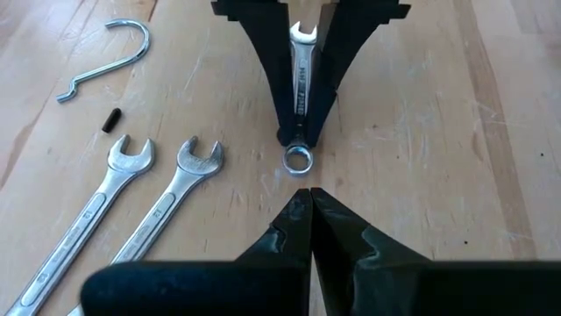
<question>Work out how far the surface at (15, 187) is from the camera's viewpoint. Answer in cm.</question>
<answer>14.9cm</answer>
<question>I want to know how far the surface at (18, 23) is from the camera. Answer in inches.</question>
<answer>7.8in</answer>
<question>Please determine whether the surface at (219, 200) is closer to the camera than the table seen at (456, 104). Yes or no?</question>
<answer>yes</answer>
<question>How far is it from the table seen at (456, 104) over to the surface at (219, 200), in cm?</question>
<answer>15.4cm</answer>
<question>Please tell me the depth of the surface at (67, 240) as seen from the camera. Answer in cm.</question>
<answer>13.7cm</answer>
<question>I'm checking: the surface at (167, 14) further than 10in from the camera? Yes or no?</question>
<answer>no</answer>
